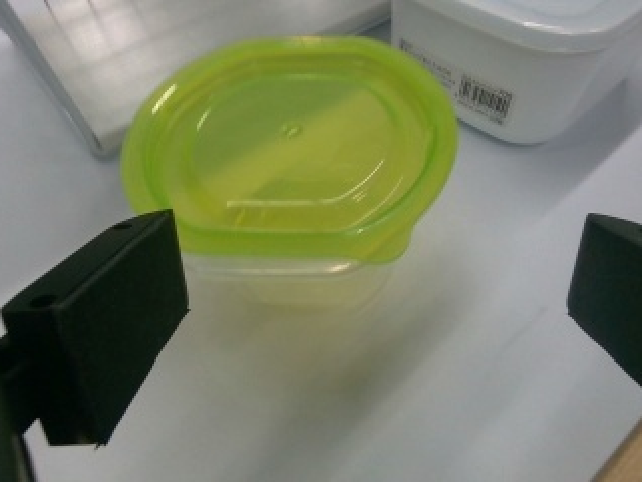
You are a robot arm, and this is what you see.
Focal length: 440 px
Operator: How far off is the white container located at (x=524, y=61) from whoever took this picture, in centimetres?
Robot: 16.9 centimetres
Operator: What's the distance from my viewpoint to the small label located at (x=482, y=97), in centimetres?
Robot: 19.5 centimetres
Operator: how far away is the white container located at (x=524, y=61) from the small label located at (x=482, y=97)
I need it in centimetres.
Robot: 2.8 centimetres
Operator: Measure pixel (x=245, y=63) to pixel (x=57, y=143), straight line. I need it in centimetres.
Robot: 13.2 centimetres
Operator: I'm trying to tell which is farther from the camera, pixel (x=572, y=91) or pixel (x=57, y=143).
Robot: Pixel (x=57, y=143)
